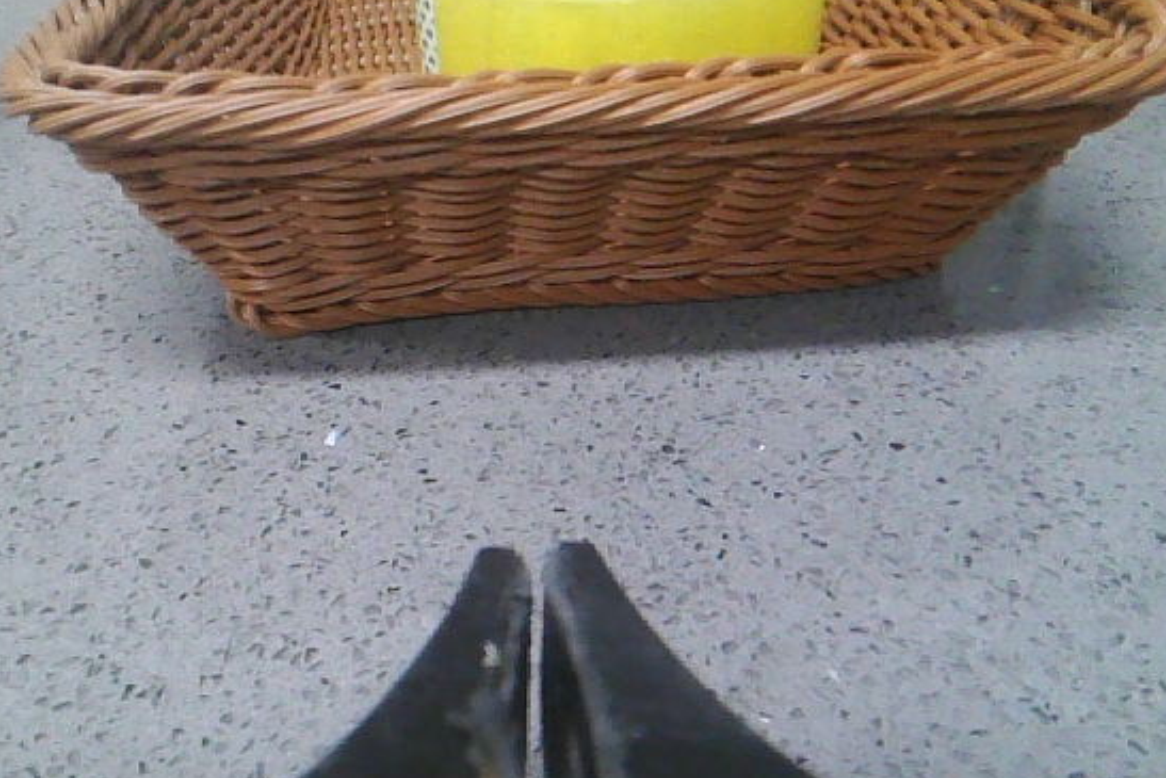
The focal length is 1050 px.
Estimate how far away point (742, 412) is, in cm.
22.0
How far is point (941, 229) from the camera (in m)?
0.239
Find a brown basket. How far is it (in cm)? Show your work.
Position in the image: (529, 207)
Opposite edges: (30, 119), (1118, 119)
Size in pixels = 1118 − 30 = 1088 px
True size ≈ 20.6 cm
Distance from the camera = focal length × true size ÷ size in pixels = 1050 × 20.6 ÷ 1088 = 19.9 cm
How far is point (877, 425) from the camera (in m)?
0.215
